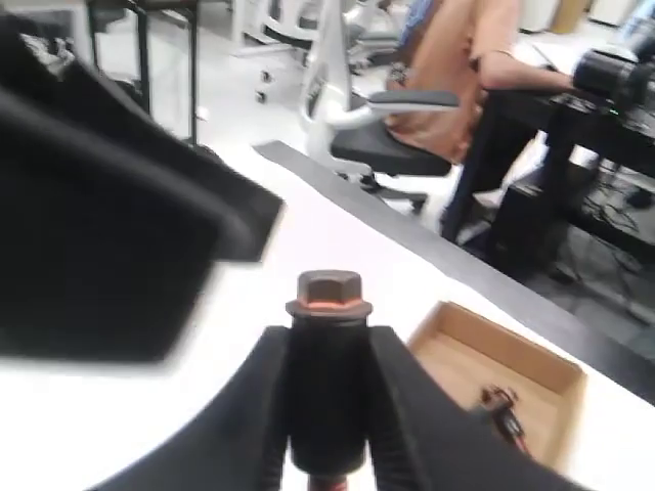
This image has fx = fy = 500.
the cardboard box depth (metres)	0.52
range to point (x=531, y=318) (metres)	0.59
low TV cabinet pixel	No low TV cabinet visible.
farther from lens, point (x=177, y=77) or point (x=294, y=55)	point (x=294, y=55)
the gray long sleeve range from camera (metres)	Not in view.
